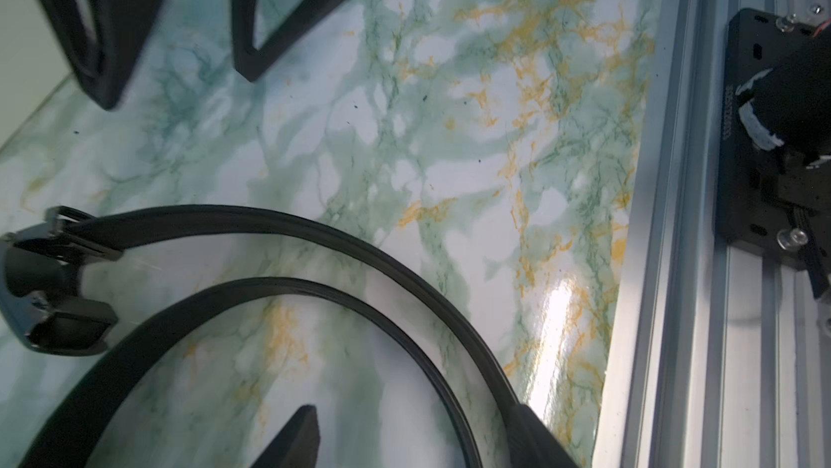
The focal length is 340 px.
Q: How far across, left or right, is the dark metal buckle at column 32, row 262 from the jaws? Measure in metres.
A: left: 0.188 m
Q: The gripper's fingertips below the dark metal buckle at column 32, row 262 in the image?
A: yes
